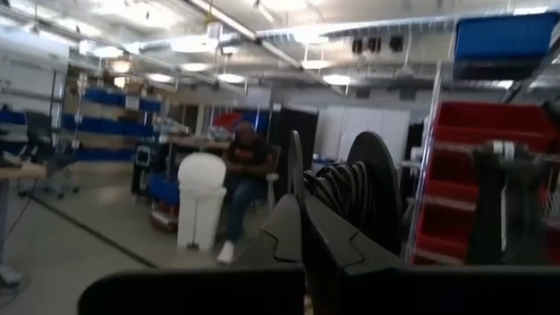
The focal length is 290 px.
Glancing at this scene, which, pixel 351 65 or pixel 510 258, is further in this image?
pixel 351 65

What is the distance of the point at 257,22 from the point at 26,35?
3.685 meters

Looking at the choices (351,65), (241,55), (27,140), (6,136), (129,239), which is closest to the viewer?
(6,136)

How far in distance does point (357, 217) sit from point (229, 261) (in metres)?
2.609

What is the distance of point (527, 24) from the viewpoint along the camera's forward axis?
4.537 feet

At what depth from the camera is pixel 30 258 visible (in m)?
2.182

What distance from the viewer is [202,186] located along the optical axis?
2668 mm

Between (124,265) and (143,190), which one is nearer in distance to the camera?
(124,265)

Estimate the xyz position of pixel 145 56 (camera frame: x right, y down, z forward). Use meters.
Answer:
(-2.538, -1.897, 5.433)

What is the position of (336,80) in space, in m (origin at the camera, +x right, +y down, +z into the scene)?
(1.007, -1.355, 5.133)

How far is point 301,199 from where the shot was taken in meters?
0.098

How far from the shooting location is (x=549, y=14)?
1.340 metres

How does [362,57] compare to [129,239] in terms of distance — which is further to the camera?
[362,57]

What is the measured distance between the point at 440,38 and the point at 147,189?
4076 millimetres

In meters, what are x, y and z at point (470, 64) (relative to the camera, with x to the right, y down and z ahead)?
(1.065, -0.516, 1.600)

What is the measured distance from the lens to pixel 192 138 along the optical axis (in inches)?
141.70

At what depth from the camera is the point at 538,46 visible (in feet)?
4.485

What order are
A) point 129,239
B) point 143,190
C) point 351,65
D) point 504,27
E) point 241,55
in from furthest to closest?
1. point 241,55
2. point 351,65
3. point 143,190
4. point 129,239
5. point 504,27

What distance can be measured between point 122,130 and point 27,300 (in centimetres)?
389.4

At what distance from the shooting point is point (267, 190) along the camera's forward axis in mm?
3102

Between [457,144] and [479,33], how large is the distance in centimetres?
58.4

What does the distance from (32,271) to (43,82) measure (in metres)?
3.925

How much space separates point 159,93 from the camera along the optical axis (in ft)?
18.661
